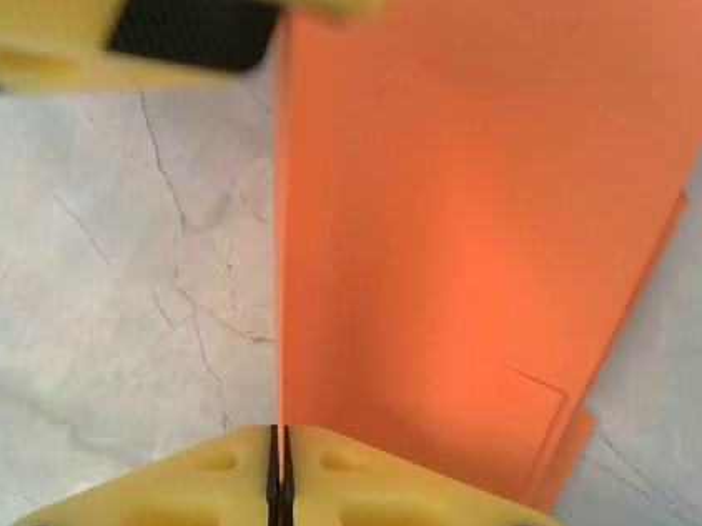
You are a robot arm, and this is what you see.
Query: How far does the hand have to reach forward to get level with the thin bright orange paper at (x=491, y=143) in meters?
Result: around 0.039 m
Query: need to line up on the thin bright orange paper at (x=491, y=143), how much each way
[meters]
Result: 0.036 m right / 0.033 m up
